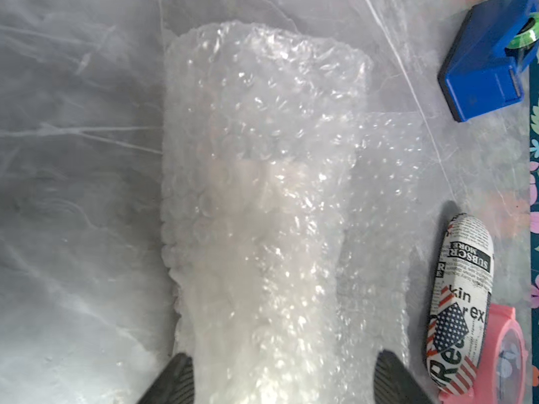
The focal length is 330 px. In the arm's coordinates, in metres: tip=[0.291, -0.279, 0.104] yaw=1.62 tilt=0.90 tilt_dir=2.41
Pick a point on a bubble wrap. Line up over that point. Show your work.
Bubble wrap: pixel (265, 98)
Where the gripper would land: (167, 308)
Offset right in the image ≈ 0.013 m
Offset up in the image ≈ 0.086 m
Image right, in the arm's axes = (cos(yaw), sin(yaw)) = (cos(1.62), sin(1.62)) = (-0.049, 0.999)
Image up, in the arm's axes = (-sin(yaw), cos(yaw)) = (-0.999, -0.049)
Move = offset right × image right + offset up × image up = 0.013 × (-0.049, 0.999) + 0.086 × (-0.999, -0.049) = (-0.087, 0.009) m
Goal = tip + move = (0.291, -0.279) + (-0.087, 0.009) = (0.204, -0.270) m
Length of the move = √((-0.087)² + 0.009²) = 0.087 m
Already lined up (within 0.02 m)? 0.087 ≥ 0.02, so no
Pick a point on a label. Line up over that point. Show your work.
Label: pixel (463, 267)
Where the gripper would land: (167, 308)
Offset right in the image ≈ 0.274 m
Offset up in the image ≈ -0.001 m
Image right, in the arm's axes = (cos(yaw), sin(yaw)) = (cos(1.62), sin(1.62)) = (-0.049, 0.999)
Image up, in the arm's axes = (-sin(yaw), cos(yaw)) = (-0.999, -0.049)
Move = offset right × image right + offset up × image up = 0.274 × (-0.049, 0.999) + (-0.001) × (-0.999, -0.049) = (-0.012, 0.274) m
Goal = tip + move = (0.291, -0.279) + (-0.012, 0.274) = (0.279, -0.005) m
Length of the move = √((-0.012)² + 0.274²) = 0.274 m
Already lined up (within 0.02 m)? 0.274 ≥ 0.02, so no
